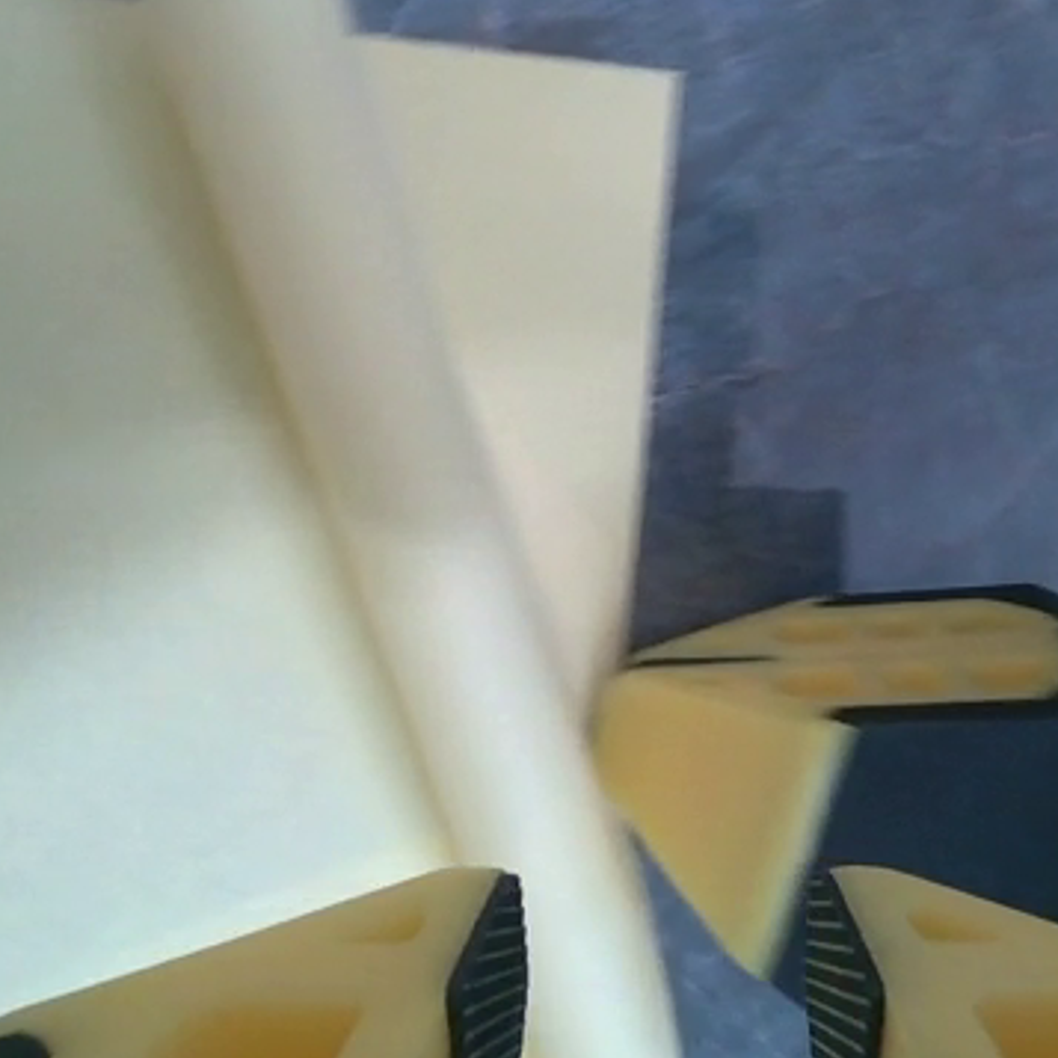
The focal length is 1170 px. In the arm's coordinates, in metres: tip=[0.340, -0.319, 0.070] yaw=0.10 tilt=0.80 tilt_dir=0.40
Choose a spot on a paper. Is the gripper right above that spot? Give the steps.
Paper: at (93, 668)
Where the gripper would land: (308, 706)
Gap right in the image ≈ -0.023 m
Gap up in the image ≈ 0.011 m
Image right, in the arm's axes = (cos(yaw), sin(yaw)) = (cos(0.10), sin(0.10)) = (0.995, 0.100)
Image up, in the arm's axes = (-sin(yaw), cos(yaw)) = (-0.100, 0.995)
Move = gap right * image right + gap up * image up = -0.023 * (0.995, 0.100) + 0.011 * (-0.100, 0.995) = (-0.024, 0.009) m
New position = tip + move = (0.340, -0.319) + (-0.024, 0.009) = (0.316, -0.310) m
Length of the move = sqrt((-0.024)^2 + 0.009^2) = 0.026 m
Lined up (within 0.02 m)? 0.026 >= 0.02, so no
